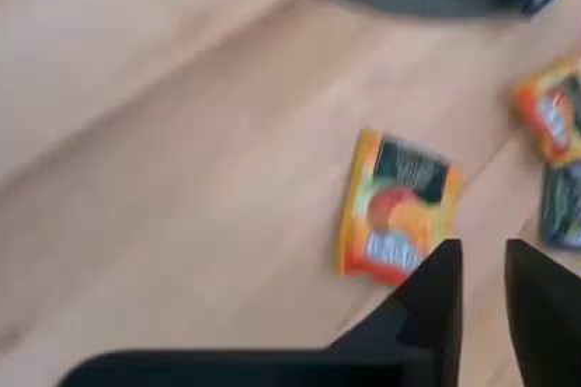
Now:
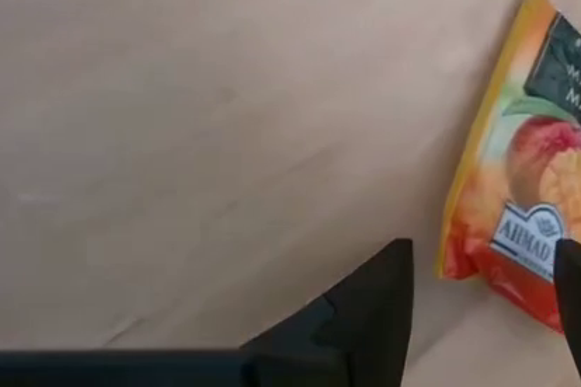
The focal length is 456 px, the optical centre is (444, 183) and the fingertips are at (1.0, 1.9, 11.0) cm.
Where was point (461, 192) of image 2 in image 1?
[347, 234]
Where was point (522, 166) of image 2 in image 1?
[377, 216]
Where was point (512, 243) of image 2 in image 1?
[379, 253]
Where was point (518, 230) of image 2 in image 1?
[381, 247]
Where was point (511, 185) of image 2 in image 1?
[372, 226]
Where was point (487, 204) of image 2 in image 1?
[361, 237]
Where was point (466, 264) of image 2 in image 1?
[356, 267]
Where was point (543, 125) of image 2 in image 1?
[386, 193]
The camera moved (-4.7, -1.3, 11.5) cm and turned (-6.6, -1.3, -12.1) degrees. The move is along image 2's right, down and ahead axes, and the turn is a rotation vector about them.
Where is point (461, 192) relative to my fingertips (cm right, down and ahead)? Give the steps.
Same point in image 1: (347, 234)
Lens distortion: small
Without the rotation = (347, 234) rotated by (6.6, 1.3, 12.1) degrees = (355, 161)
Parallax in x = 355 - 461 = -106 px
Pixels from centre = 355 - 444 = -89 px
Depth = (focal length · move right - pixels from centre · move ahead) / parallax = (456 · (-4.7) - (-89) · 11.5) / (-106) = (-2143.2 - (-1023.5)) / (-106) = -1119.7 / (-106) = 10.6 cm
Right of the camera = (x - centre x) · depth / focal length = (461 - 444) · 10.6 / 456 = 0.4 cm
Down from the camera = (y - centre y) · depth / focal length = (192 - 183) · 10.6 / 456 = 0.2 cm
From the fingertips = (right, down, depth) - fingertips = (0.4, 0.2, 10.6) - (1.0, 1.9, 11.0) = (-0.6, -1.7, -0.4) cm
Would closing now pinch that exact spot? maybe
